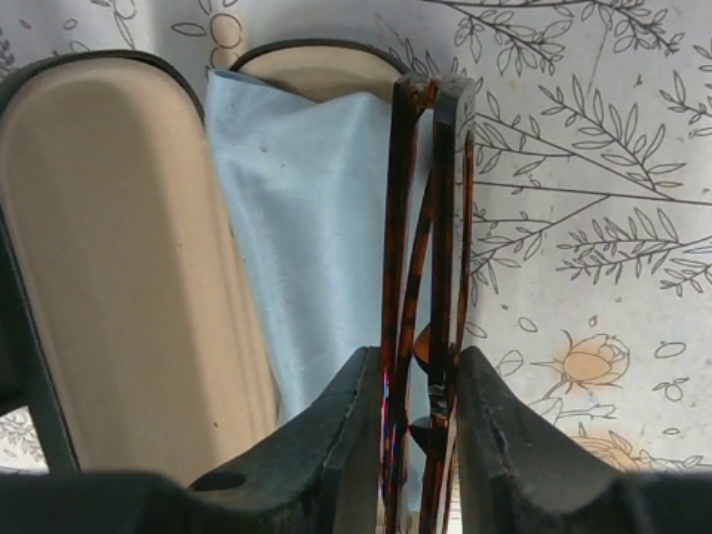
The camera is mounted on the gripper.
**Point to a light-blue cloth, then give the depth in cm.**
x=298, y=215, 17.2 cm

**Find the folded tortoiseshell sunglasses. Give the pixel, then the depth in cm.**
x=423, y=215, 12.9 cm

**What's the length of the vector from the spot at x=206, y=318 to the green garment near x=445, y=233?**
not in frame

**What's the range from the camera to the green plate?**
can't see any green plate

